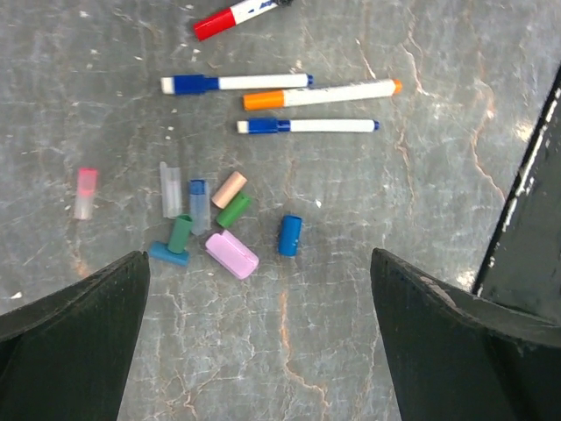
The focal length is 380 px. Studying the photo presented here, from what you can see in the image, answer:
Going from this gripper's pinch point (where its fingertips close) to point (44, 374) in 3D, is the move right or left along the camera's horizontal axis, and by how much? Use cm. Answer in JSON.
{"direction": "left", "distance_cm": 4.0}

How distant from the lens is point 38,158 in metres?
0.279

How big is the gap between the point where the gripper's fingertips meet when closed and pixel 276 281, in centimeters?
17.8

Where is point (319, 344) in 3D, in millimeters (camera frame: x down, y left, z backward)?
(119, -34, -338)

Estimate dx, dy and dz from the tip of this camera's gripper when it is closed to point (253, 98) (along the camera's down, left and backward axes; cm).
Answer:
(-10.3, 1.2, -13.5)

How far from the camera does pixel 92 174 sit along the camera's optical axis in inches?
11.04

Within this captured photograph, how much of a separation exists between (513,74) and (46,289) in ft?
1.380

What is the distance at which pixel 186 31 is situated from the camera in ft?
0.911

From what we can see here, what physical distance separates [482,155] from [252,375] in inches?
10.85

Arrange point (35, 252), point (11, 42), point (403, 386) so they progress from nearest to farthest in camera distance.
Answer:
point (403, 386), point (11, 42), point (35, 252)

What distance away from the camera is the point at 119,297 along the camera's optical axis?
0.378 ft

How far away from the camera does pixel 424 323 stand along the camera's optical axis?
0.101 m

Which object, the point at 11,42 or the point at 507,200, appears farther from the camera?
the point at 507,200

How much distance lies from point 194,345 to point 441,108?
28.7 cm

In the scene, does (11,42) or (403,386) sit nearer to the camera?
(403,386)

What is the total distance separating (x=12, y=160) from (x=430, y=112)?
1.085ft

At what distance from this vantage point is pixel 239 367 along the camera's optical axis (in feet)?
1.090

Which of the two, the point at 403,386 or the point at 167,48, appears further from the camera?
the point at 167,48

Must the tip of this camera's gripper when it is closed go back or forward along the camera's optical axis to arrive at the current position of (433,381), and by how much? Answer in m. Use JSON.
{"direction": "back", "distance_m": 0.052}

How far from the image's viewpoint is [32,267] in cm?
29.3

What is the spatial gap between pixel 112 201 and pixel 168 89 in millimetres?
97

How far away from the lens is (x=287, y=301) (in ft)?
1.072

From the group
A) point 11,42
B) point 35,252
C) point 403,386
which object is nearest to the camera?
point 403,386

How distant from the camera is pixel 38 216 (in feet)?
0.940

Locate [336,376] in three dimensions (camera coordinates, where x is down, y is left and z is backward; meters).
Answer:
(0.151, -0.050, -0.346)

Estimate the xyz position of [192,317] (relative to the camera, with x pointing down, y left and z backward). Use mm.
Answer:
(91, 75, -318)

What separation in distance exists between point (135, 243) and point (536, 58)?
1.182 feet
